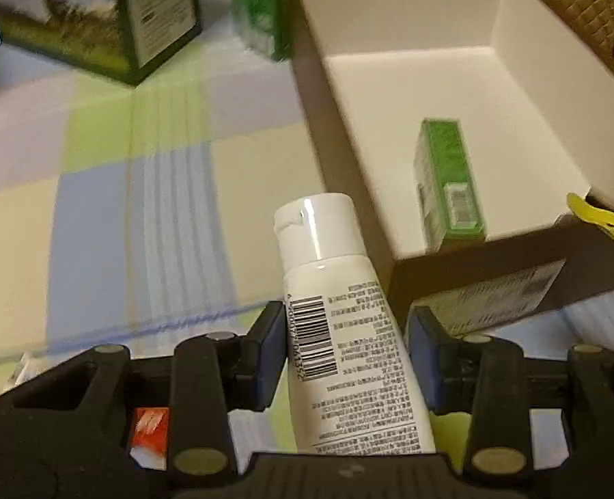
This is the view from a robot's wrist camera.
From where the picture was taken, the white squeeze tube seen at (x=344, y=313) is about 15 cm away.
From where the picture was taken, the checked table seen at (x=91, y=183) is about 42 cm away.
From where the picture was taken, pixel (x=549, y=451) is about 29 cm away.
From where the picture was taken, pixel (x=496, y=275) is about 27 cm away.
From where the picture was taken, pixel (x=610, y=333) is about 33 cm away.
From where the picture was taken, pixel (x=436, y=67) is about 52 cm away.
